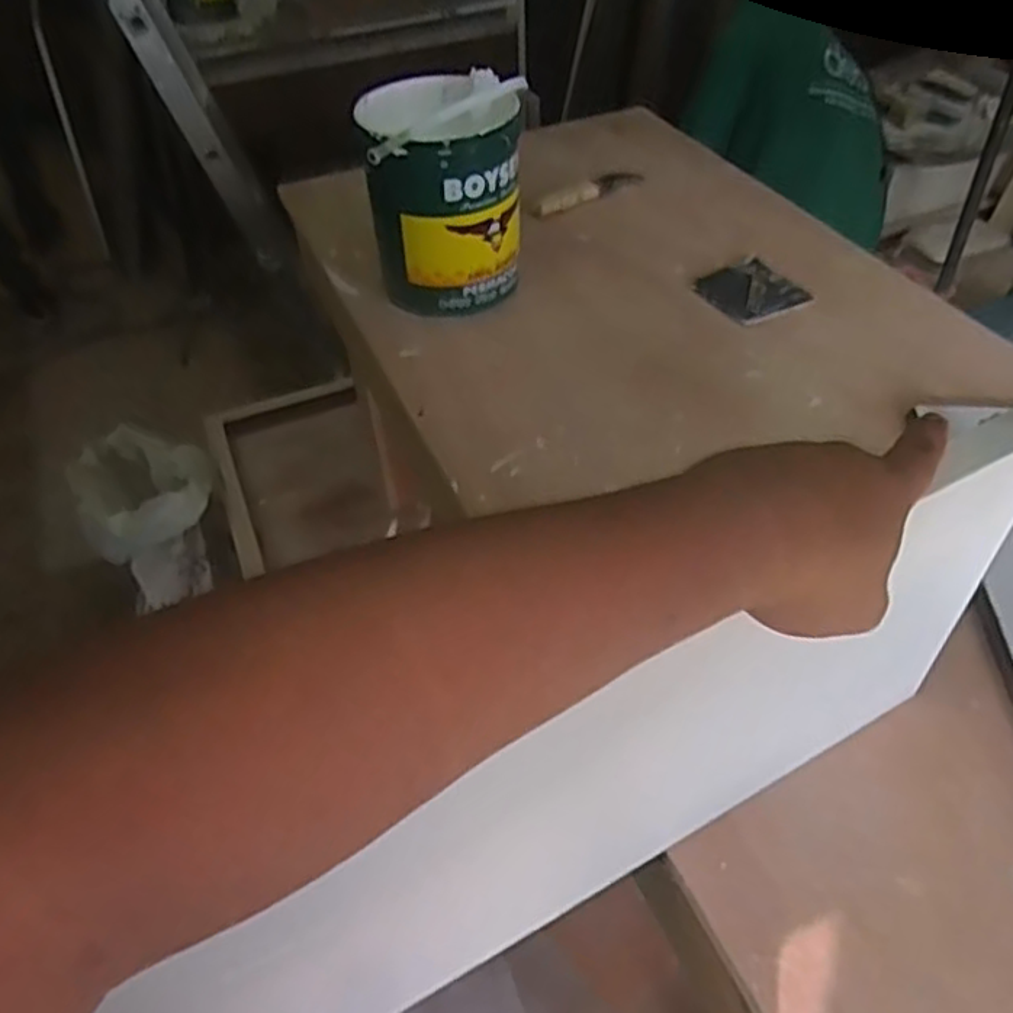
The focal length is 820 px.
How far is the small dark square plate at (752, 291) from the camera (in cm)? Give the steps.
Endpoints: (693, 282), (811, 299)
Physical size: about 13.8 cm
Size in the image = sqrt((811 - 693)^2 + (299 - 282)^2) = 119 px
Depth = focal length * physical size / size in the image = 820 * 13.8 / 119 = 95.1 cm
